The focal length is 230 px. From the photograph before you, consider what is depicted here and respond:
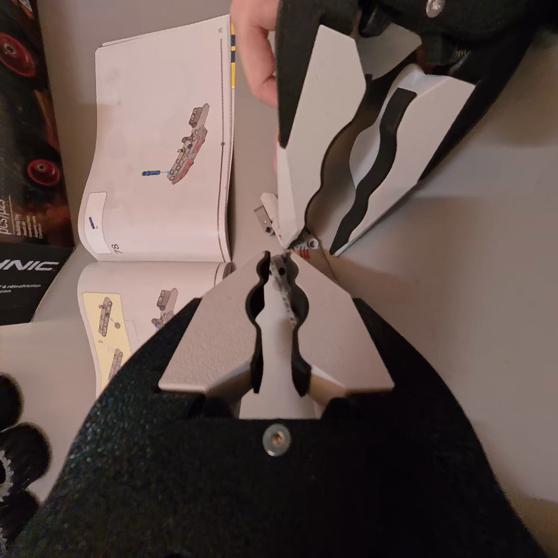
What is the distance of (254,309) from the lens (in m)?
0.101

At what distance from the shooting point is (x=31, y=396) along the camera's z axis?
0.747ft

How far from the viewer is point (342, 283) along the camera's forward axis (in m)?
0.169

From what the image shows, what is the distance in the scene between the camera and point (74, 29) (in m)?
0.214

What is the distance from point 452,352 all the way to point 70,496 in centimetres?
19.0

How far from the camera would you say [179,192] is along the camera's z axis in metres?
0.184

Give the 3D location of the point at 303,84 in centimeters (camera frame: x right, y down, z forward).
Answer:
(1.0, -7.6, 9.1)

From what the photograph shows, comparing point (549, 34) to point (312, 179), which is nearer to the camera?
point (312, 179)

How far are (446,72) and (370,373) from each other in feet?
0.404

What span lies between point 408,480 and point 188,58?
282mm

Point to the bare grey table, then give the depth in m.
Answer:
(423, 302), 0.158 m

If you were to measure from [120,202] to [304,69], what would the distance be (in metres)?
0.173

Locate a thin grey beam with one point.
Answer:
(284,289)

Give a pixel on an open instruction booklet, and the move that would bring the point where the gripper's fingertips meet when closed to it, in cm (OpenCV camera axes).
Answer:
[157, 151], offset (-10.2, -9.2, 4.2)

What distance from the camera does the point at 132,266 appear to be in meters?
0.194

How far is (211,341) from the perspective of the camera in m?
0.077

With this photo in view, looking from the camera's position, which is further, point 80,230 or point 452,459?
point 80,230

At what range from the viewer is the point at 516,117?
14.6 cm

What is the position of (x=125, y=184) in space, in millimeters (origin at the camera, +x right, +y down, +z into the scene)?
(-127, -78, 194)

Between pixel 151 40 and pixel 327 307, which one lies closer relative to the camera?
pixel 327 307
